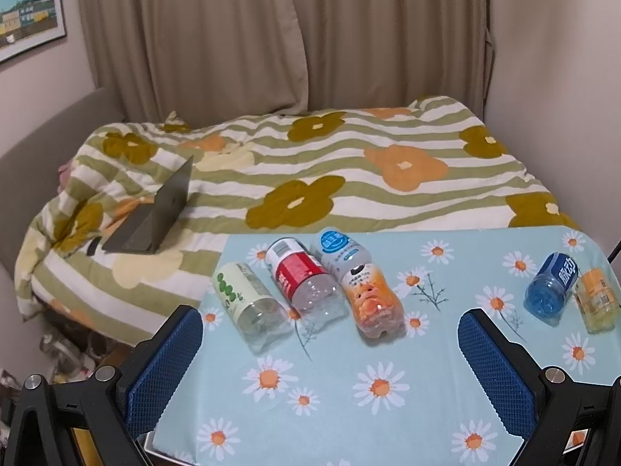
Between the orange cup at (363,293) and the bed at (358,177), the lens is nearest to the orange cup.
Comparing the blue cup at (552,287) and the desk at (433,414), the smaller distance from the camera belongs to the desk.
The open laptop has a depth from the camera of 73.6 cm.
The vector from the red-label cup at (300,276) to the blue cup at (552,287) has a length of 33.8 cm.
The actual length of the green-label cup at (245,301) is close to 12.1 cm.
